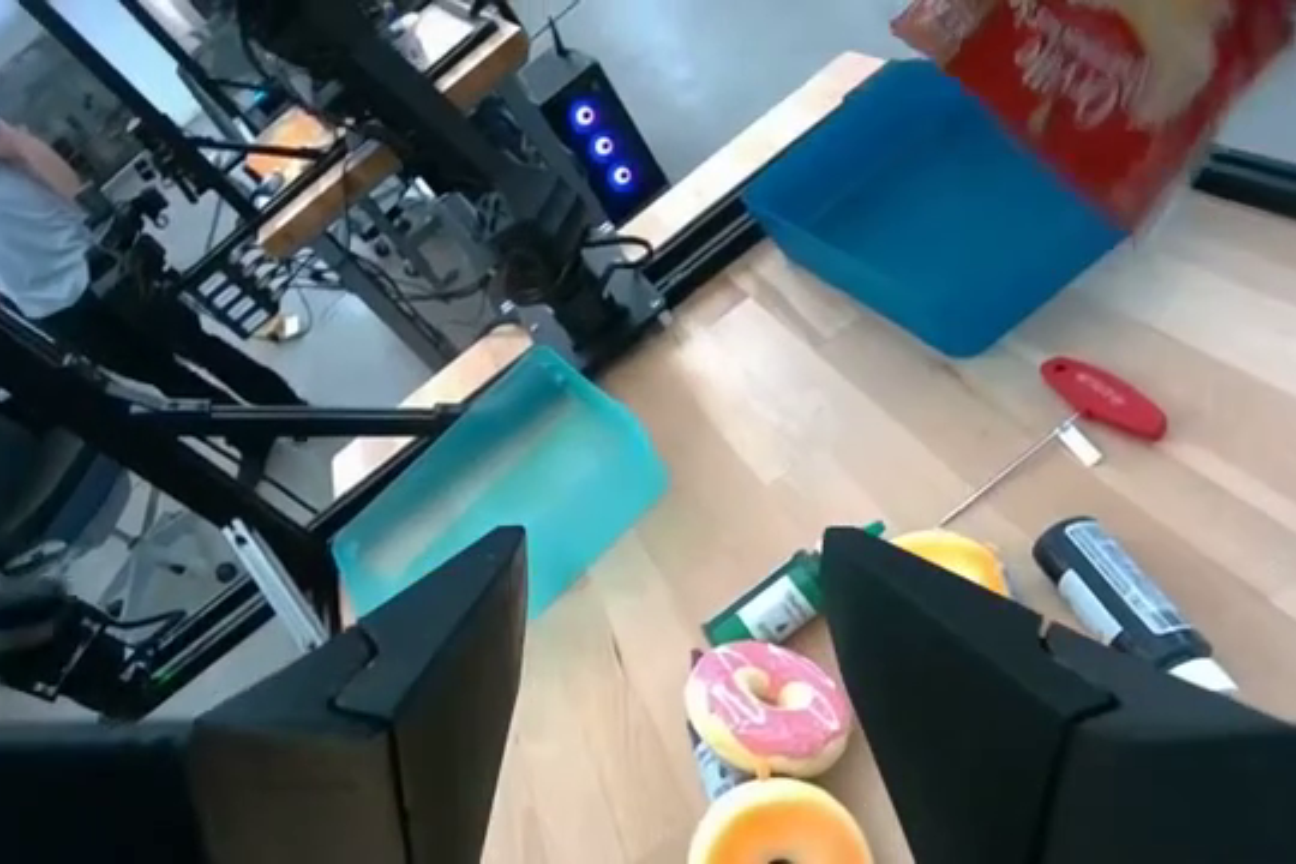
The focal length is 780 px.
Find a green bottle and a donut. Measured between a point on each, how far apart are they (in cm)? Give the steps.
Green bottle: at (776, 608), depth ≈ 44.2 cm
Donut: at (766, 706), depth ≈ 37.9 cm
Gap in the image plane ≈ 3.8 cm
Depth gap = 44.2 - 37.9 = 6.3 cm
Total distance = √(gap in the image plane² + depth gap²) = √(3.8² + 6.3²) = 7.4 cm
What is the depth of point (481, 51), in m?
1.807
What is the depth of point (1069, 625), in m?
0.380
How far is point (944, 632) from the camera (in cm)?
7.5
